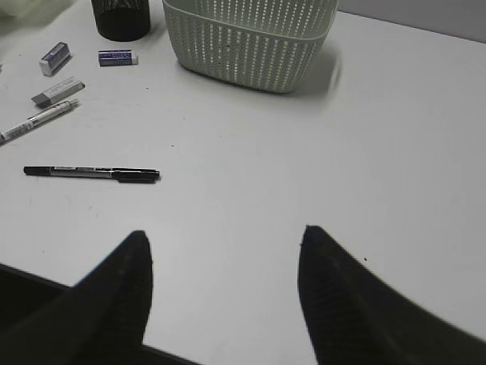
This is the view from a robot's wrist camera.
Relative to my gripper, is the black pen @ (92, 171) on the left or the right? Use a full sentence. In the photo, the black pen @ (92, 171) is found to the left of the gripper.
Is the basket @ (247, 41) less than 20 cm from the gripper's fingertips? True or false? False.
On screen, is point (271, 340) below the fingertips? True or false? True.
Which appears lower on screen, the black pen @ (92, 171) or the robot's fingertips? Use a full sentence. The robot's fingertips are lower in the image.
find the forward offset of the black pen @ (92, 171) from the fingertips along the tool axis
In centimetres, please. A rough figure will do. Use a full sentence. Looking down the gripper's axis, the fingertips are behind the black pen @ (92, 171) by 28 cm.
